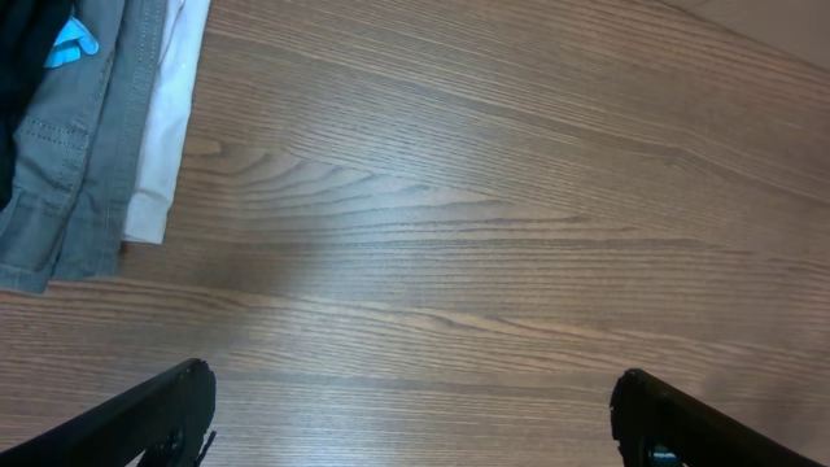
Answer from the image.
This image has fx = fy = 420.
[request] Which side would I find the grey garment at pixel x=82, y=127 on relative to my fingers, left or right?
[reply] That's left.
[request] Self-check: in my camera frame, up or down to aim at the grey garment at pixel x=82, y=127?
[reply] Head up to aim at the grey garment at pixel x=82, y=127.
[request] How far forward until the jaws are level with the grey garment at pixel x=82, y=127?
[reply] 20.7 centimetres along the approach axis.
